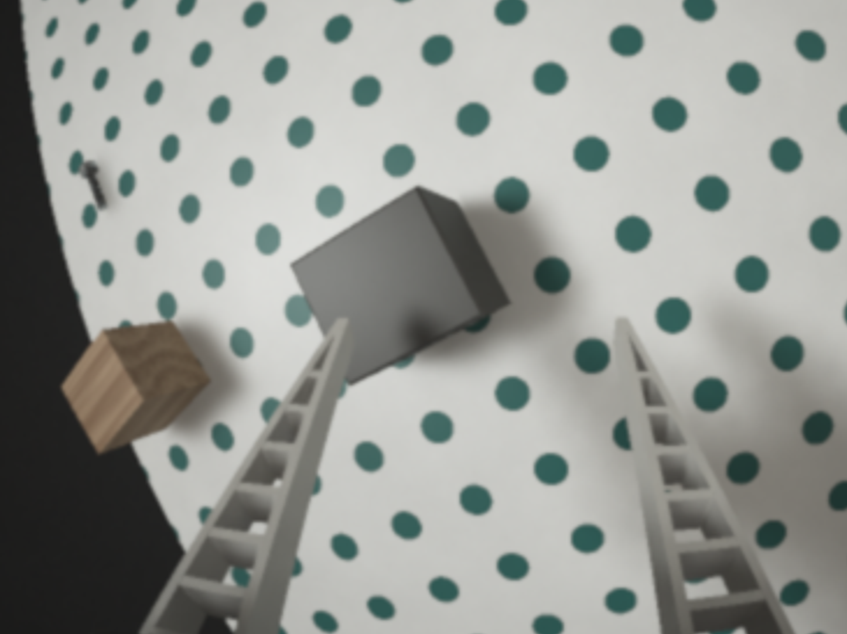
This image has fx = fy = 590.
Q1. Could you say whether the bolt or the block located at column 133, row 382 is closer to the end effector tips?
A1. block

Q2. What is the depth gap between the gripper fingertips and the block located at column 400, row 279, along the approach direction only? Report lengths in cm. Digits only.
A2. 2.5

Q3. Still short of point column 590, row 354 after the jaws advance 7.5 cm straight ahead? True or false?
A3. false

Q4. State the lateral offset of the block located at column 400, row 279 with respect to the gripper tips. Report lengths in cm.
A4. 2.7 left

